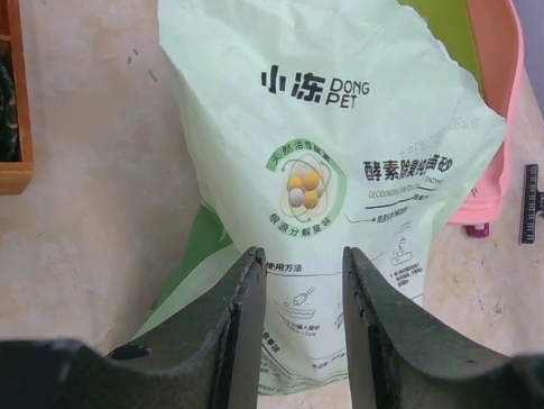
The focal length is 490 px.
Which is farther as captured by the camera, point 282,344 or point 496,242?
point 496,242

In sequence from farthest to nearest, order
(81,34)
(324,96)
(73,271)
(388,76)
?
(81,34) > (73,271) > (388,76) > (324,96)

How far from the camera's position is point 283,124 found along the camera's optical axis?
226 mm

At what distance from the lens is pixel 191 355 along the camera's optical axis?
0.071m

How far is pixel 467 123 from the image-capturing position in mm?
322

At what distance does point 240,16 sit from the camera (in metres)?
0.209

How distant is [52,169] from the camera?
35.2 centimetres

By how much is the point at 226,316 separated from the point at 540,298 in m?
0.688

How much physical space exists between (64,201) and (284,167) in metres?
0.196

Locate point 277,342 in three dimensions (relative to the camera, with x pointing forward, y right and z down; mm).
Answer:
(272, 4, 76)

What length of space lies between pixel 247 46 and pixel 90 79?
0.217 m

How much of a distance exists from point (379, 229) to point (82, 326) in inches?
8.27

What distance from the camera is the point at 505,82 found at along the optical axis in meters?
0.518

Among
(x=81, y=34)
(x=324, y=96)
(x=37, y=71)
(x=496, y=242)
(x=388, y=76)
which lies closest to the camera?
(x=324, y=96)

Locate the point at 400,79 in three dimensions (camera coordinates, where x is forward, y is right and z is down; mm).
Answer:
(264, 72, -70)

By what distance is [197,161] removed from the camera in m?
0.227

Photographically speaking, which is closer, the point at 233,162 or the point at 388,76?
the point at 233,162

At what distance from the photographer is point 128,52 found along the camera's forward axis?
40.9cm

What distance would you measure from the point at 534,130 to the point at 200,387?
33.73 inches

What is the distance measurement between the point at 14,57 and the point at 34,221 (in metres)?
0.107

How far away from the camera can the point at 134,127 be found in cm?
39.5

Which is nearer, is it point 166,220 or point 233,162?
point 233,162

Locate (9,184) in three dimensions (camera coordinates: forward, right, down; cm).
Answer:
(31.3, -16.4, -1.2)
